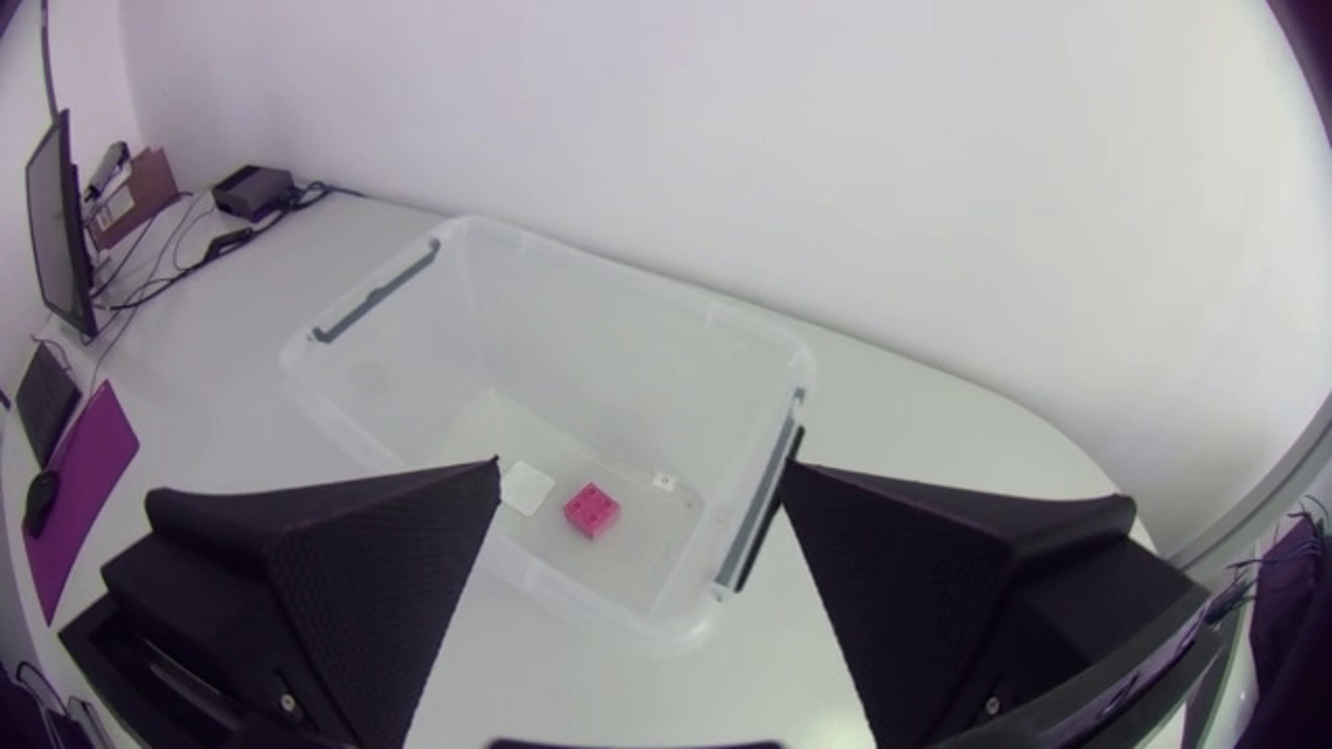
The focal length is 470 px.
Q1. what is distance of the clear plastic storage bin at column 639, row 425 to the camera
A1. 36.7 cm

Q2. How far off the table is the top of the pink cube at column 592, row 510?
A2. 2.5 cm

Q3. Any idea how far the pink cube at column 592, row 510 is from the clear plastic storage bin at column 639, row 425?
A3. 7.7 cm

